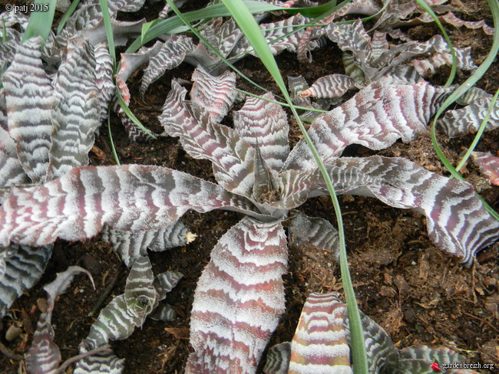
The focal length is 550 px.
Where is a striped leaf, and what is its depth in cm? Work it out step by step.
Location: (369, 122)
Edges: (286, 160), (449, 90)
Size in the image = √((449 - 286)² + (160 - 90)²) = 177 px
Actual size ≈ 15.0 cm
Distance from the camera = focal length × actual size / size in the image = 550 × 15.0 / 177 = 46.6 cm
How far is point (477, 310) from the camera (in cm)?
42.6
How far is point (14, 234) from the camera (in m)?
0.375
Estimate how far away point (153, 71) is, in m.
0.507
